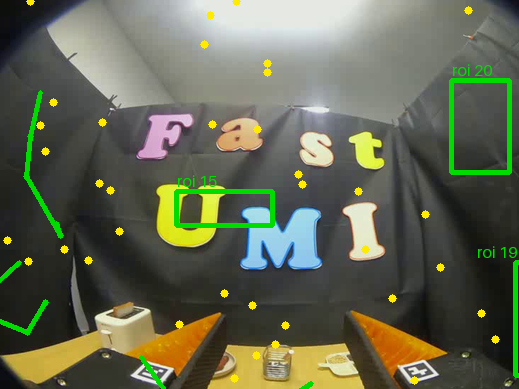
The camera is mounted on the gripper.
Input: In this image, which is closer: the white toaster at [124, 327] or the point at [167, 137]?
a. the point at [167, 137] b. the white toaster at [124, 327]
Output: b
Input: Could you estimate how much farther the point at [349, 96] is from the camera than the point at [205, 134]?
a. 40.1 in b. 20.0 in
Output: a
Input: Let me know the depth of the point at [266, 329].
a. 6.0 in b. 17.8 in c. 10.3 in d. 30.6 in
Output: d
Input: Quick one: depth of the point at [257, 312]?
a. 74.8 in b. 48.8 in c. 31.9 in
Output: c
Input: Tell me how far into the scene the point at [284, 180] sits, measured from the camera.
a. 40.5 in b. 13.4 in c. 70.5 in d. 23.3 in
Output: a
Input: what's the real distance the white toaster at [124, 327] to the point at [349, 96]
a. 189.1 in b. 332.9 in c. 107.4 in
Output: c
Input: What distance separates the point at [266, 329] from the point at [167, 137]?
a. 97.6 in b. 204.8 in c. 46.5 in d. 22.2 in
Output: c
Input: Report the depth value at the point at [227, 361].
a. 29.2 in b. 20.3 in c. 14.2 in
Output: b
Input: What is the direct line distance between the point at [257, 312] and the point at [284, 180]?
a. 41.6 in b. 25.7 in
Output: b
